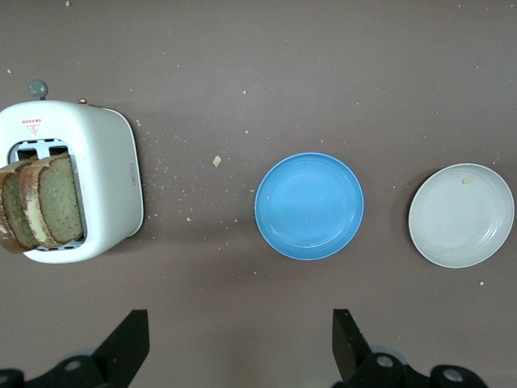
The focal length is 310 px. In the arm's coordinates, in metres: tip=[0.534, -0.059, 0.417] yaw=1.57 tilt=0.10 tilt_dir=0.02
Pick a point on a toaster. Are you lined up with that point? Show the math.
Toaster: pixel (42, 128)
Going straight down, the gripper lands at: (254, 188)
Offset right in the picture ≈ -0.270 m
Offset up in the picture ≈ 0.110 m
Picture right, in the arm's axes = (cos(yaw), sin(yaw)) = (cos(1.57), sin(1.57)) = (0.001, 1.000)
Picture up, in the arm's axes = (-sin(yaw), cos(yaw)) = (-1.000, 0.001)
Move = offset right × picture right + offset up × picture up = -0.270 × (0.001, 1.000) + 0.110 × (-1.000, 0.001) = (-0.110, -0.270) m
New position = tip + move = (0.534, -0.059) + (-0.110, -0.270) = (0.424, -0.329) m
Distance to move = √((-0.110)² + (-0.270)²) = 0.292 m
Lined up (within 0.02 m)? 0.292 ≥ 0.02, so no
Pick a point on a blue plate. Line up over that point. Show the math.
Blue plate: pixel (309, 202)
Going straight down, the gripper lands at: (254, 188)
Offset right in the picture ≈ 0.101 m
Offset up in the picture ≈ -0.027 m
Picture right, in the arm's axes = (cos(yaw), sin(yaw)) = (cos(1.57), sin(1.57)) = (0.001, 1.000)
Picture up, in the arm's axes = (-sin(yaw), cos(yaw)) = (-1.000, 0.001)
Move = offset right × picture right + offset up × picture up = 0.101 × (0.001, 1.000) + (-0.027) × (-1.000, 0.001) = (0.027, 0.101) m
New position = tip + move = (0.534, -0.059) + (0.027, 0.101) = (0.561, 0.042) m
Distance to move = √(0.027² + 0.101²) = 0.105 m
Lined up before the move (within 0.02 m)? 0.105 ≥ 0.02, so no
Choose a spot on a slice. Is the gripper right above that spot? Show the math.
Slice: pixel (47, 186)
Going straight down, the gripper lands at: (254, 188)
Offset right in the picture ≈ -0.235 m
Offset up in the picture ≈ 0.043 m
Picture right, in the arm's axes = (cos(yaw), sin(yaw)) = (cos(1.57), sin(1.57)) = (0.001, 1.000)
Picture up, in the arm's axes = (-sin(yaw), cos(yaw)) = (-1.000, 0.001)
Move = offset right × picture right + offset up × picture up = -0.235 × (0.001, 1.000) + 0.043 × (-1.000, 0.001) = (-0.043, -0.235) m
New position = tip + move = (0.534, -0.059) + (-0.043, -0.235) = (0.491, -0.294) m
Distance to move = √((-0.043)² + (-0.235)²) = 0.239 m
Lined up (within 0.02 m)? 0.239 ≥ 0.02, so no
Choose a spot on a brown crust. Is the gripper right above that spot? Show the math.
Brown crust: pixel (11, 244)
Going straight down, the gripper lands at: (254, 188)
Offset right in the picture ≈ -0.276 m
Offset up in the picture ≈ -0.022 m
Picture right, in the arm's axes = (cos(yaw), sin(yaw)) = (cos(1.57), sin(1.57)) = (0.001, 1.000)
Picture up, in the arm's axes = (-sin(yaw), cos(yaw)) = (-1.000, 0.001)
Move = offset right × picture right + offset up × picture up = -0.276 × (0.001, 1.000) + (-0.022) × (-1.000, 0.001) = (0.022, -0.276) m
New position = tip + move = (0.534, -0.059) + (0.022, -0.276) = (0.556, -0.335) m
Distance to move = √(0.022² + (-0.276)²) = 0.277 m
Lined up (within 0.02 m)? 0.277 ≥ 0.02, so no
